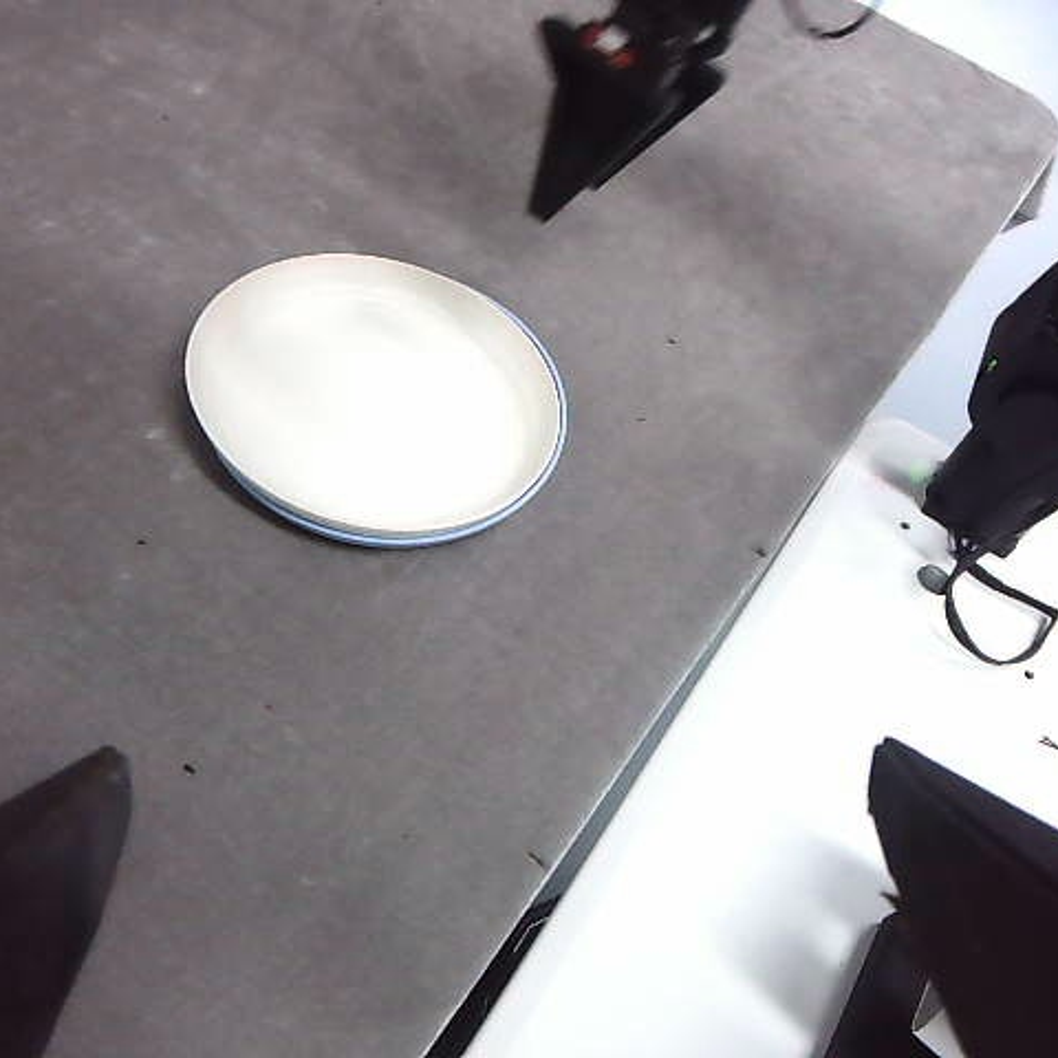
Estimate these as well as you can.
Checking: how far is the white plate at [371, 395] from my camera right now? 0.568 metres.
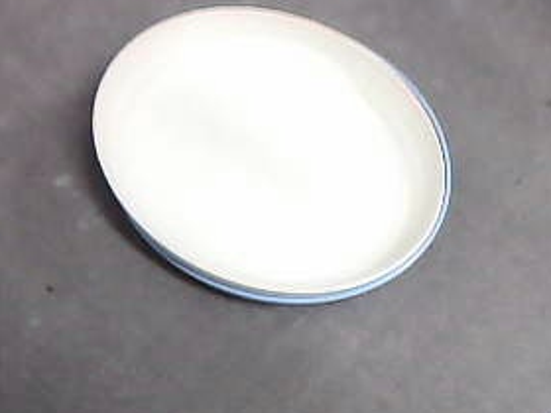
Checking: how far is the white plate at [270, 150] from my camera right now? 0.540 metres.
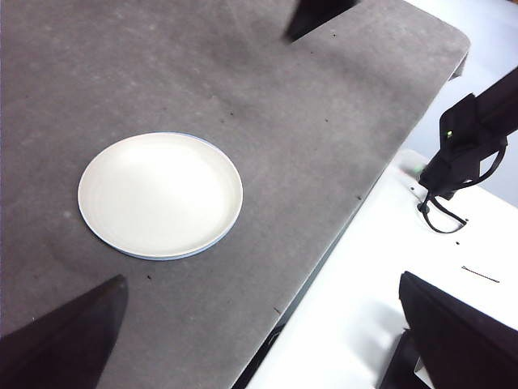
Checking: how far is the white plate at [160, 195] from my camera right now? 0.503 metres.
